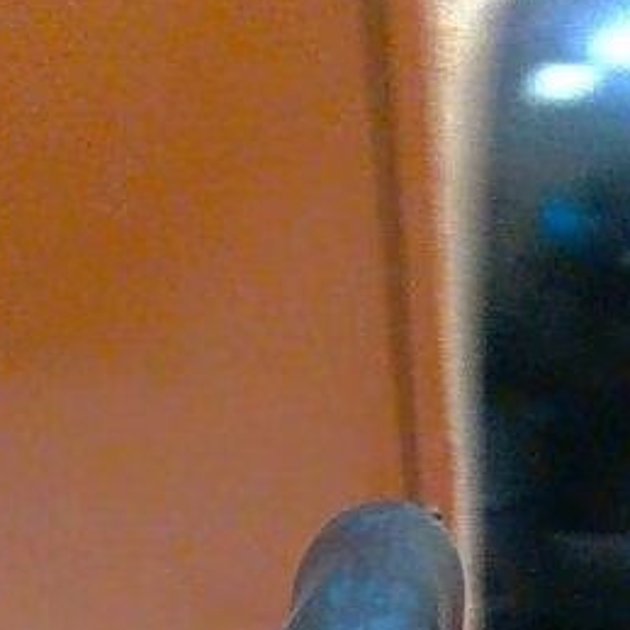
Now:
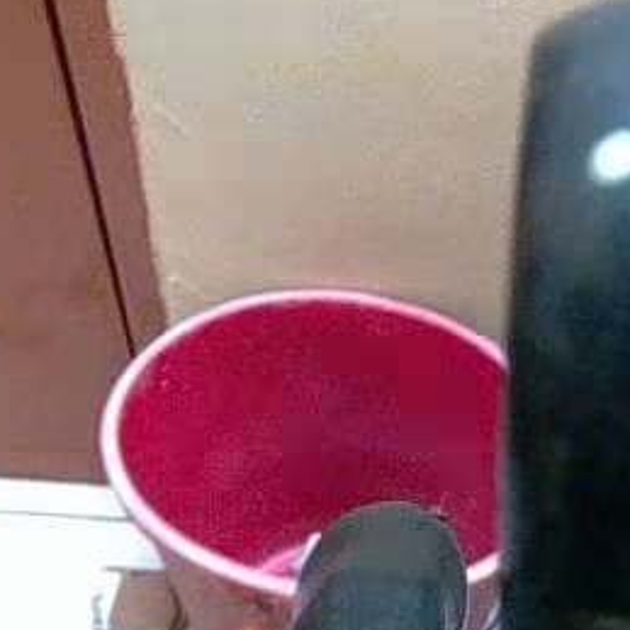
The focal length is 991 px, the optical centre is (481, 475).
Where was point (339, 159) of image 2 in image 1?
out of view
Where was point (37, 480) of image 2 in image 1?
out of view
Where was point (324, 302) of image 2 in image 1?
out of view
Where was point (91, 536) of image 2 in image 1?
out of view
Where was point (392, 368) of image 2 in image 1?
out of view
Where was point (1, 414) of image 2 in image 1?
out of view
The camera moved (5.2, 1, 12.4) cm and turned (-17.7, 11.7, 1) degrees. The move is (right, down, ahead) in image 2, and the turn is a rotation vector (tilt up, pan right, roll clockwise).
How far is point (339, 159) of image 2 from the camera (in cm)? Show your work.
In image 1: out of view, so can't triangulate
Estimated depth ~ 64.8 cm
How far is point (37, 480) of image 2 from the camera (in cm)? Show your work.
In image 1: out of view, so can't triangulate
Estimated depth ~ 92.8 cm
